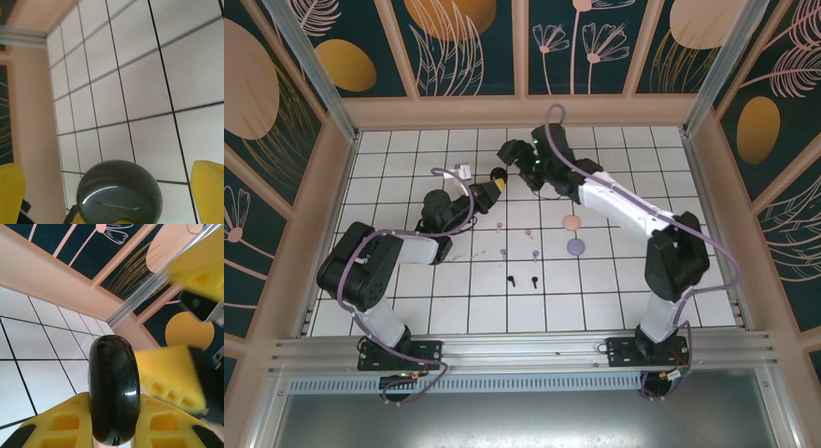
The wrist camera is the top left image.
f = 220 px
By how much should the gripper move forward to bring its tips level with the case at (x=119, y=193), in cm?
1.3 centimeters forward.

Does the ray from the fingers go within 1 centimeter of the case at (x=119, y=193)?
No.

